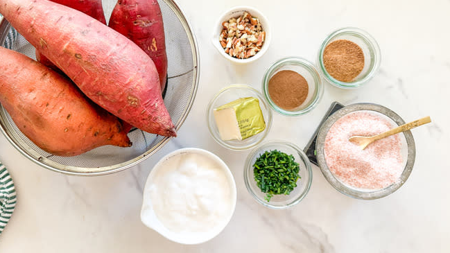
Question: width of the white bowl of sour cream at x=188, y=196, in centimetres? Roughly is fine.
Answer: about 10 centimetres

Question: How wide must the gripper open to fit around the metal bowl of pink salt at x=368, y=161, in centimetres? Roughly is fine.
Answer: about 10 centimetres

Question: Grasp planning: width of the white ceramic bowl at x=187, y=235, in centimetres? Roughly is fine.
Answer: about 10 centimetres

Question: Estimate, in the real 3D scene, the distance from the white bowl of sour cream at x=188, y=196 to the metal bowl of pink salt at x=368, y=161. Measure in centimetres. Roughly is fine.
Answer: about 19 centimetres

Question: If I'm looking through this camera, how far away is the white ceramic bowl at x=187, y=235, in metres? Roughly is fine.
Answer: about 0.48 metres

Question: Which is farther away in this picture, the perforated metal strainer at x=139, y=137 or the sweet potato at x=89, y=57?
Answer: the perforated metal strainer

